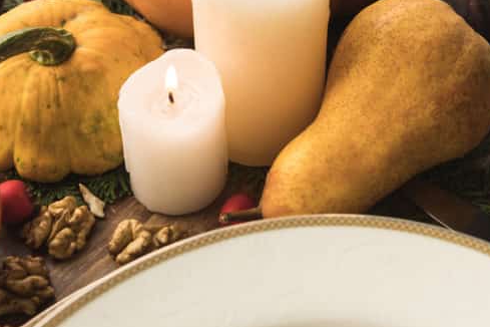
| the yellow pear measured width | 6.9 cm |
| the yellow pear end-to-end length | 11.8 cm |
